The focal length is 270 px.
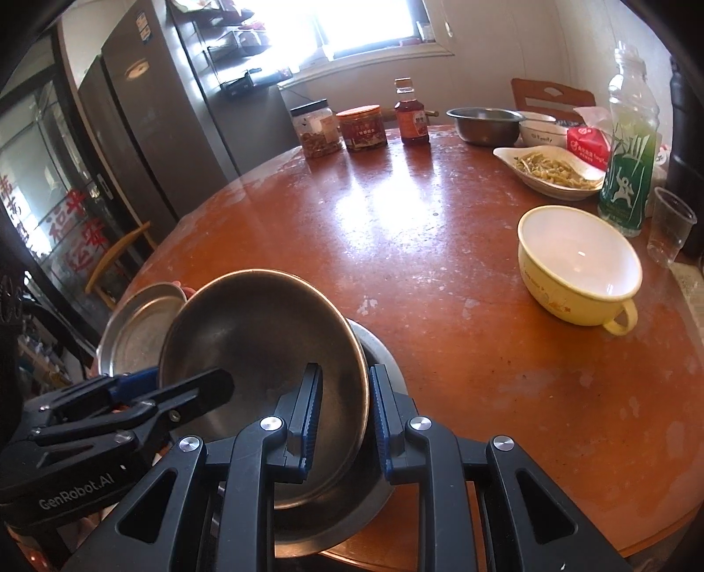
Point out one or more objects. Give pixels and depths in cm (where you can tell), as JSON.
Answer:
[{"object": "plastic cup", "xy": [669, 229]}, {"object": "wider steel bowl", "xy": [378, 352], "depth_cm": 14.1}, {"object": "dark steel bowl", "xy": [263, 334], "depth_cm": 14.6}, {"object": "yellow two-handled bowl", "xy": [577, 268], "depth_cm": 17.1}, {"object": "flat steel plate", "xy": [136, 325], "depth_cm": 24.5}]

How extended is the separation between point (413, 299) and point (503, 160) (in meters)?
0.265

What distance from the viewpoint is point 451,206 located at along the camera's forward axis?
0.297 m

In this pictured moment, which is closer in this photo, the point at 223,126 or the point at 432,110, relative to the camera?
the point at 223,126

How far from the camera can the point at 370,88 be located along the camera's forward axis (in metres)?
1.060

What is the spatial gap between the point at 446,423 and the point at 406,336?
71mm

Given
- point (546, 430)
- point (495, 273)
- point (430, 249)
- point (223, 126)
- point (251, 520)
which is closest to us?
point (251, 520)

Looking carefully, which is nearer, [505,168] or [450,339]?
[450,339]

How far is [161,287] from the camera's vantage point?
254 mm

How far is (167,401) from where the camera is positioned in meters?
0.092

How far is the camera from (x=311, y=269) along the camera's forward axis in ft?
0.911

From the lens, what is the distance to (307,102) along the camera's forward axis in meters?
1.176

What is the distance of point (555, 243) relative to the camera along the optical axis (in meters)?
0.179

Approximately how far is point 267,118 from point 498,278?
1339 mm

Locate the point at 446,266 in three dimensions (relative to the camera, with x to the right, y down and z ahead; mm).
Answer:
(89, -31, 230)

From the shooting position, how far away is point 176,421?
8.9 centimetres

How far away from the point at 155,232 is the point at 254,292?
5.548 feet

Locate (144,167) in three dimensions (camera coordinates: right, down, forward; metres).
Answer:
(-1.020, -0.672, 0.952)
